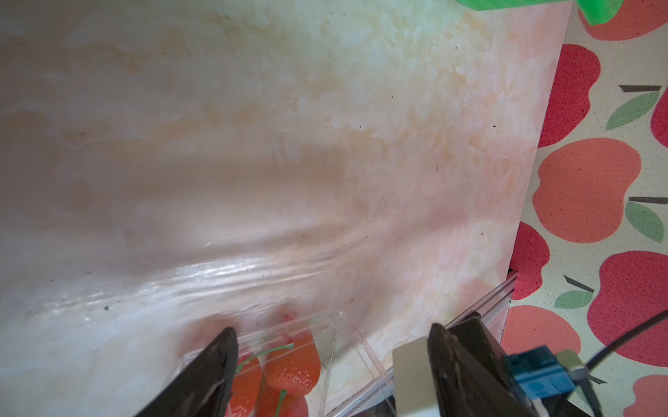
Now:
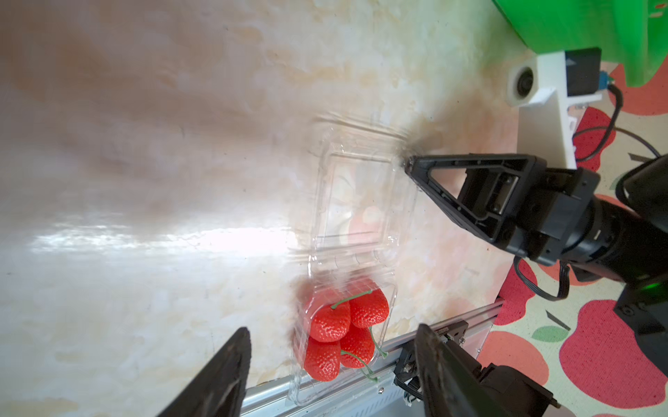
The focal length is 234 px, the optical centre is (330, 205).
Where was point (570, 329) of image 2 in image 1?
[594, 291]
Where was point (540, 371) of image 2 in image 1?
[570, 341]
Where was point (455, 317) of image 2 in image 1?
[464, 312]
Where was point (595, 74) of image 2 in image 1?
moved
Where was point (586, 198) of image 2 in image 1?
moved
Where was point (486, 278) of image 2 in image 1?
[490, 261]
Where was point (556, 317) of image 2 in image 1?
[576, 281]
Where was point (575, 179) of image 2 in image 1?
moved
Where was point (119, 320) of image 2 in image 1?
out of view
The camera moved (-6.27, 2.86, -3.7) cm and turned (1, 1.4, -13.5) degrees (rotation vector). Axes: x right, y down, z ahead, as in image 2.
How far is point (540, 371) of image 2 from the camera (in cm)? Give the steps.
In image 1: (570, 341)
Lens distortion: small, but non-square pixels can throw off triangulation
Estimated depth ≈ 52.7 cm
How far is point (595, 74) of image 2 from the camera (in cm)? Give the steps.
In image 1: it moved, so can't triangulate
Estimated depth ≈ 16.5 cm
